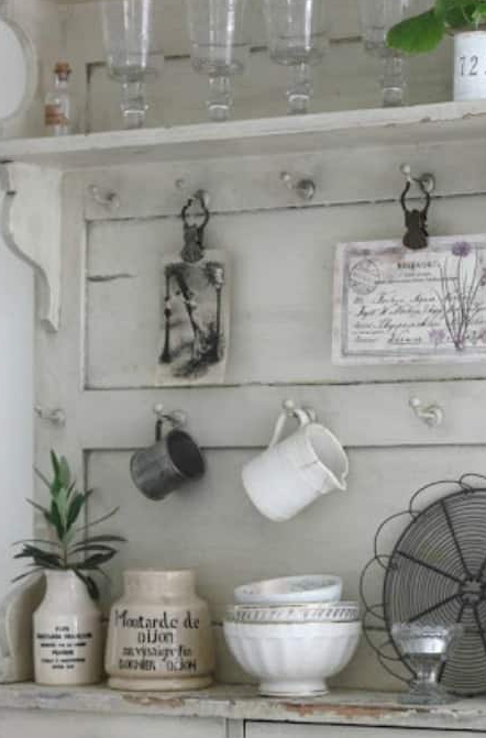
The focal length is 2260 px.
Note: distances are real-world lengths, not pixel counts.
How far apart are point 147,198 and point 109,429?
0.31 metres

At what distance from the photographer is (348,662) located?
2786mm

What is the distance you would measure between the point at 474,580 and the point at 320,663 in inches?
8.4

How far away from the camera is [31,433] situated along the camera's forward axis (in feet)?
10.3

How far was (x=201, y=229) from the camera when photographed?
295cm

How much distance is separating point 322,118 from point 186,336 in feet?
1.35

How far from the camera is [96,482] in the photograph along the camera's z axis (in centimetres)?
305

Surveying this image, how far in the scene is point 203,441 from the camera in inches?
116

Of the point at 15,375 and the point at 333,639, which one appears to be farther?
the point at 15,375

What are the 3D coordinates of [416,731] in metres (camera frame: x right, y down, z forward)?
(0.20, 0.41, 2.59)

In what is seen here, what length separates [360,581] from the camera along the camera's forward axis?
283cm

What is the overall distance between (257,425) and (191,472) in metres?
0.11

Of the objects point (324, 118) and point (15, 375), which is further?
point (15, 375)

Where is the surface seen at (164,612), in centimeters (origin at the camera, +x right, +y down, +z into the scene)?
(-10, 30, 282)

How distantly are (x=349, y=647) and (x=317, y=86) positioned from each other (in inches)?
28.3

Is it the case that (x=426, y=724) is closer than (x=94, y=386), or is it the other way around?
(x=426, y=724)

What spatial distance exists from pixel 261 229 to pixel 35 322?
375 mm

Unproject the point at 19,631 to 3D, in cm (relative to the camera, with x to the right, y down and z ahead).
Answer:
(-29, 34, 298)

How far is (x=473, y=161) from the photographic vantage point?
2.78m

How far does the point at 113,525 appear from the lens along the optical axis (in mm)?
3026

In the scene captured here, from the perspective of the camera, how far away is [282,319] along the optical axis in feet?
9.55
